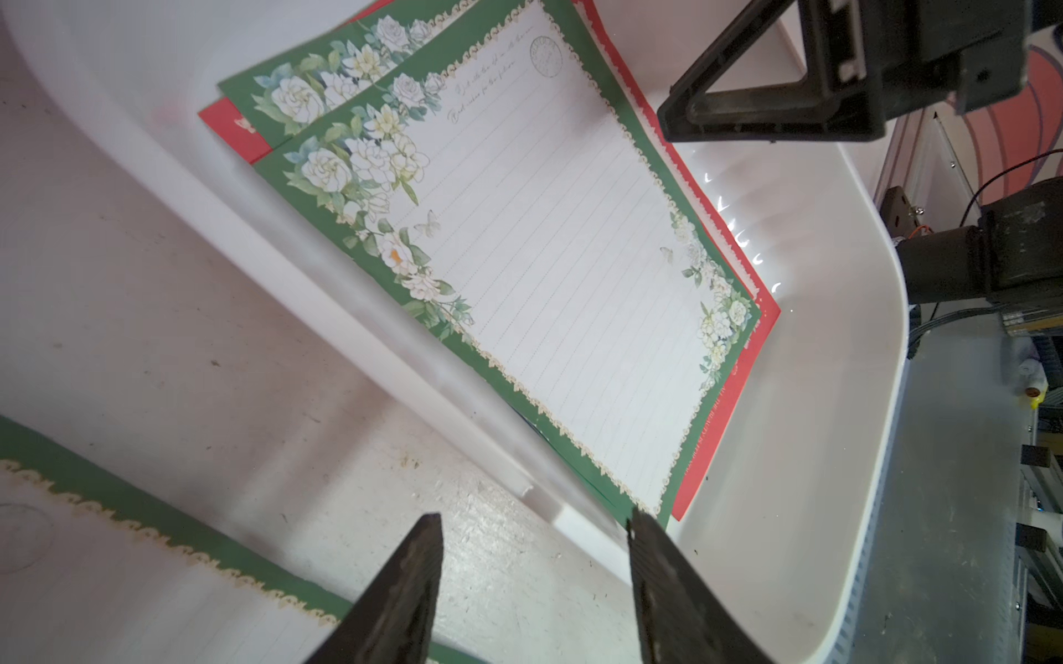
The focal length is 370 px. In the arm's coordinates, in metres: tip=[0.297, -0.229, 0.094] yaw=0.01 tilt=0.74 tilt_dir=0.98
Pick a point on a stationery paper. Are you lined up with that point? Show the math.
Stationery paper: at (489, 181)
Going straight down, the gripper lands at: (449, 467)
Error right in the image ~ 0.014 m
Error up in the image ~ 0.128 m
Image right, in the arm's axes = (cos(yaw), sin(yaw)) = (cos(0.01), sin(0.01)) = (1.000, 0.010)
Image up, in the arm's axes = (-sin(yaw), cos(yaw)) = (-0.010, 1.000)
Move = error right * image right + error up * image up = 0.014 * (1.000, 0.010) + 0.128 * (-0.010, 1.000) = (0.013, 0.128) m
Target = tip + move = (0.297, -0.229) + (0.013, 0.128) = (0.310, -0.101) m
Distance to move = sqrt(0.013**2 + 0.128**2) = 0.129 m
Lined up (within 0.02 m)? 0.129 >= 0.02, so no
